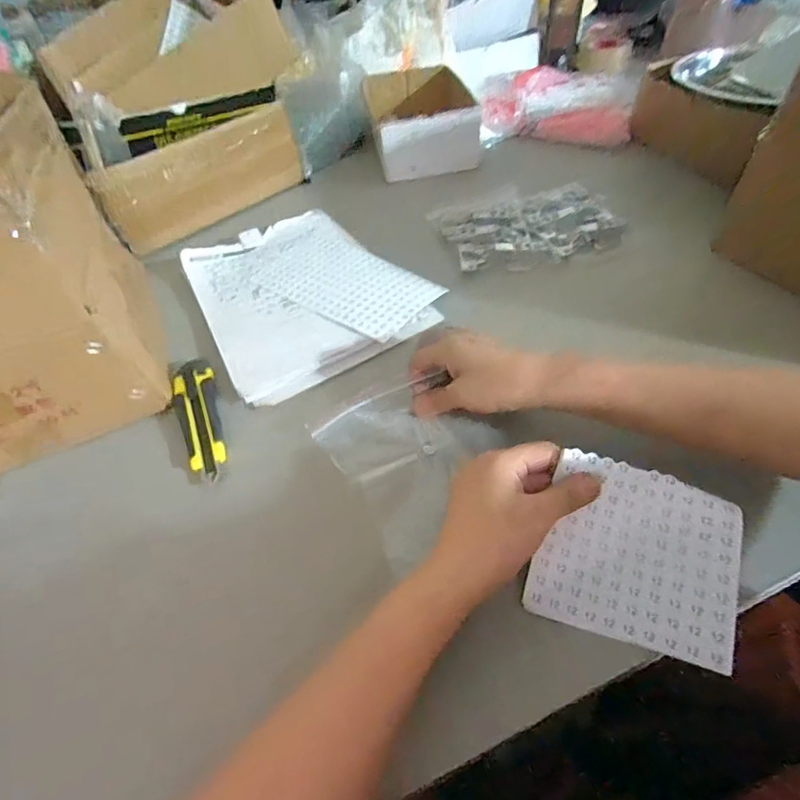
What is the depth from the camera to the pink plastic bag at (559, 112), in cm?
79.1
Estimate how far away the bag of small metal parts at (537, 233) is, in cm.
61.3
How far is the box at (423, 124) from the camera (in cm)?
79.7
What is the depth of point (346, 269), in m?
0.58
